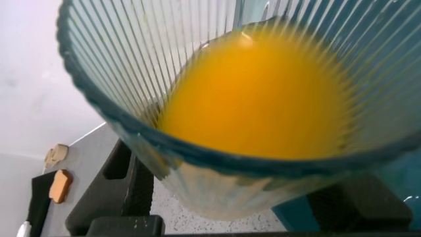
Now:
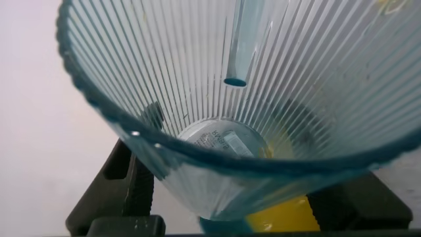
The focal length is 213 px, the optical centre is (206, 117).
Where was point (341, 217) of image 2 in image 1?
on the gripper
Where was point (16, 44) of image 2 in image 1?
out of view
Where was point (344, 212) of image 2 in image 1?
on the gripper
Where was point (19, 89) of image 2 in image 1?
out of view
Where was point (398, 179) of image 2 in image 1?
out of view
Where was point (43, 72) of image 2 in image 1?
out of view
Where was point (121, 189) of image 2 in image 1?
on the gripper
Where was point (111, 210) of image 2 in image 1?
on the gripper
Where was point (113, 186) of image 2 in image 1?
on the gripper
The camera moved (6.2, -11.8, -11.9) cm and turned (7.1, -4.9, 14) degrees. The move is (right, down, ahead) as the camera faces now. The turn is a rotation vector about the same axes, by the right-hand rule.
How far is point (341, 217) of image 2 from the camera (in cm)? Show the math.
In image 1: it moves with the camera, so can't triangulate
Depth by eye ≈ 7.2 cm
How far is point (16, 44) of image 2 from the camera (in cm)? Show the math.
In image 1: out of view, so can't triangulate
Depth by eye ≈ 45.2 cm
